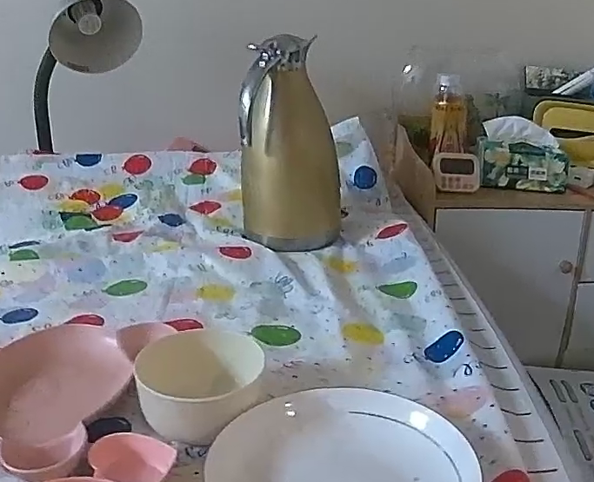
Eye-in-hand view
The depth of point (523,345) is 1146mm.
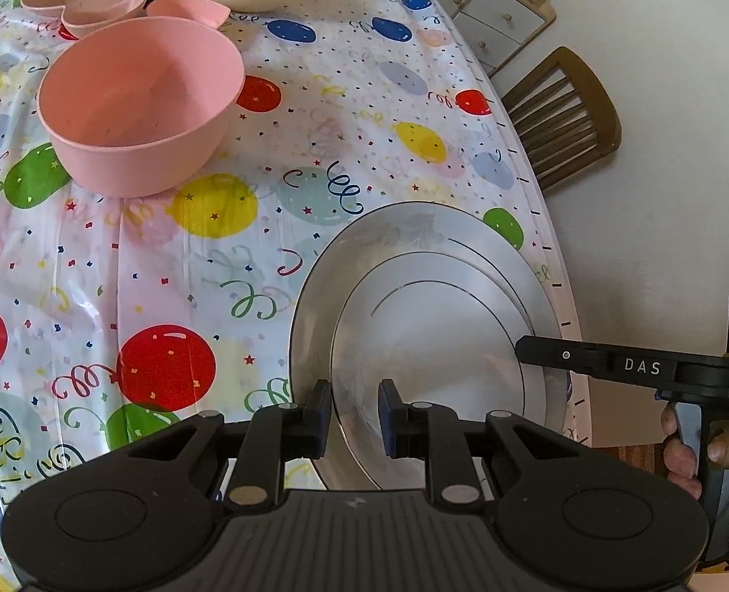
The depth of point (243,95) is 216mm.
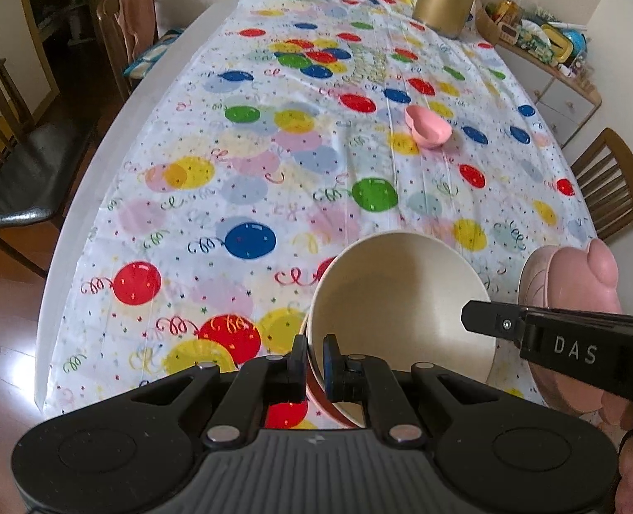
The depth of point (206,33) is 453mm.
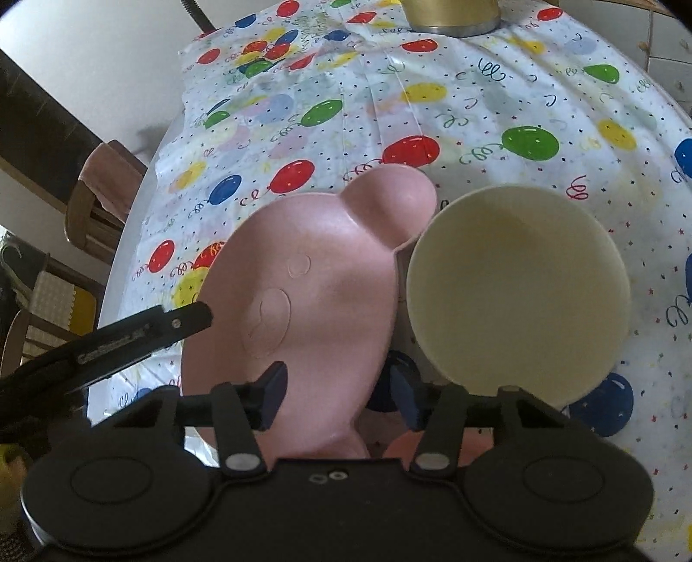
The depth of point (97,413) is 297mm.
